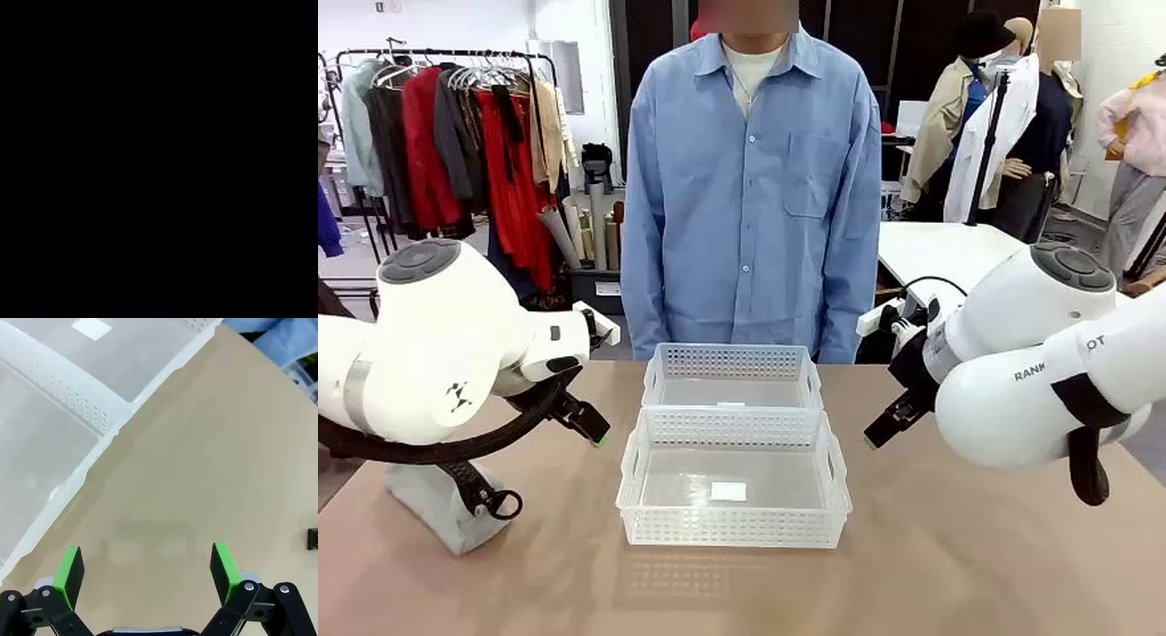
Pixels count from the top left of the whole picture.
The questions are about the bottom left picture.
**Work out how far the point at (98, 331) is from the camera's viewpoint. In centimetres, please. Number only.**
28.6

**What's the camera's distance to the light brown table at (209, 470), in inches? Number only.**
11.3

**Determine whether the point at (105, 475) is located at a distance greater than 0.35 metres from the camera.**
no

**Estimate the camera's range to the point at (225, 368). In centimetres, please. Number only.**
32.0

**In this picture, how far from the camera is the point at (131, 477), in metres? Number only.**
0.266

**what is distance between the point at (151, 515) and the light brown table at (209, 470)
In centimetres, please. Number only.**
8.9

